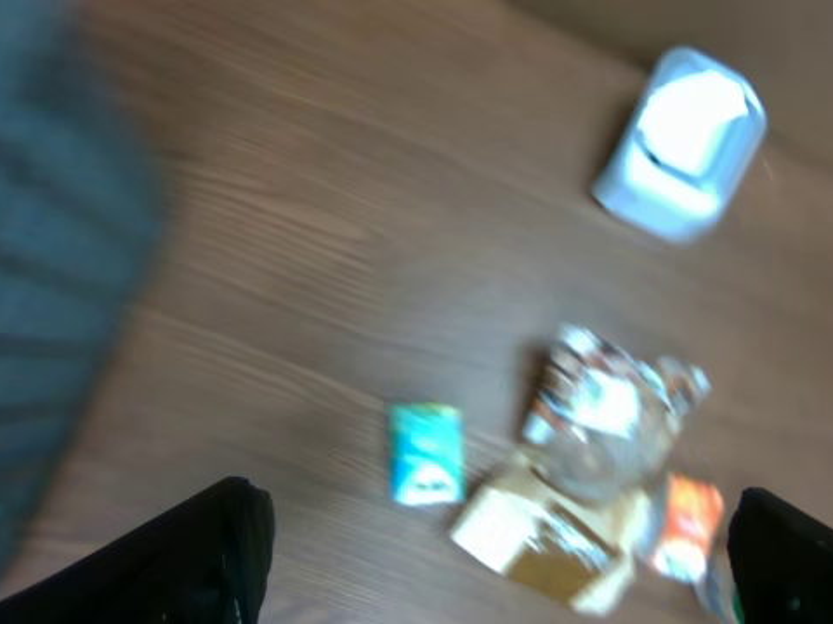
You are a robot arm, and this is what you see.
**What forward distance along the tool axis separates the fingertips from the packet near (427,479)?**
253 millimeters

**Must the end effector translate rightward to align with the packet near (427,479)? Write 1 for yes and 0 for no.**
0

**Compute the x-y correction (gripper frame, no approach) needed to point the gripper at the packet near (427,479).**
left 52 millimeters / down 224 millimeters

